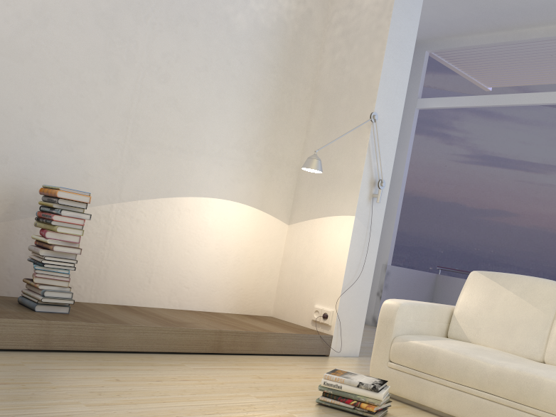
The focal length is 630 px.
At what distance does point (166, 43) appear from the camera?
441cm

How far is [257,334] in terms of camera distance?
4226mm

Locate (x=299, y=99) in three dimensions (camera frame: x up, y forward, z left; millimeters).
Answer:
(912, 5282, -182)

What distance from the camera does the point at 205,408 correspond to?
9.02ft

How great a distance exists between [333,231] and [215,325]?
1.30 metres

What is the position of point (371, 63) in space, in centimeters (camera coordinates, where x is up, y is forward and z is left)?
(114, 496, -73)

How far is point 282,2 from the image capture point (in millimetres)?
5073

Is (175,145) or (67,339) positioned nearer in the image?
(67,339)

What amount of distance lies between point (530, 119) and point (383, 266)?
500cm

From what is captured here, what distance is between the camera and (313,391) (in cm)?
346

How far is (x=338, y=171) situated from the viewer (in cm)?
501

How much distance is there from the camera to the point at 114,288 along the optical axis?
4.28 m

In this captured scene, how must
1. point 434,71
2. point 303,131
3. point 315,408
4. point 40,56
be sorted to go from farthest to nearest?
1. point 434,71
2. point 303,131
3. point 40,56
4. point 315,408

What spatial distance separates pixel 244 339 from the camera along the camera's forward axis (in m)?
4.16

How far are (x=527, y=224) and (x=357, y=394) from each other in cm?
862

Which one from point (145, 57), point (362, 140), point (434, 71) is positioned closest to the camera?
point (145, 57)

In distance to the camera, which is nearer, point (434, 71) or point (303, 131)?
point (303, 131)

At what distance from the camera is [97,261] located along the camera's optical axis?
419 centimetres

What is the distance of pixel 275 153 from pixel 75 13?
6.12 ft

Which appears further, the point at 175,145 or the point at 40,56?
the point at 175,145

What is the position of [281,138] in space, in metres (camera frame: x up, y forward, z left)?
(0.58, 5.19, -0.03)

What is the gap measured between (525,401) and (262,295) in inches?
100

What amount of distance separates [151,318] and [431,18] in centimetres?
489
